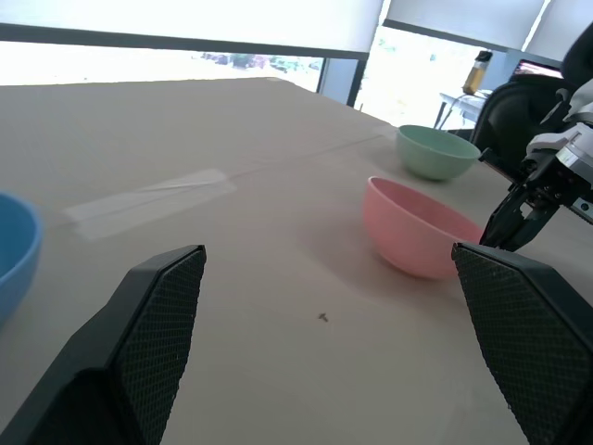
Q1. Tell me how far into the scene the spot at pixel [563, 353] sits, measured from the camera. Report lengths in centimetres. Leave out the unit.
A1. 6.3

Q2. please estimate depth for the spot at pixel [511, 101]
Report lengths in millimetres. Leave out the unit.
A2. 712

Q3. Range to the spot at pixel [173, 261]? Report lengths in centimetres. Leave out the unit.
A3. 8.4

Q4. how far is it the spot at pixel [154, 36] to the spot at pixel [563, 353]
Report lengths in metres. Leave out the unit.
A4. 0.925

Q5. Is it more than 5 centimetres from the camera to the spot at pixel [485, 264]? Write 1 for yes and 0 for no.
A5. 1

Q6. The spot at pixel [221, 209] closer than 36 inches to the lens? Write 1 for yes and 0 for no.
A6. 1

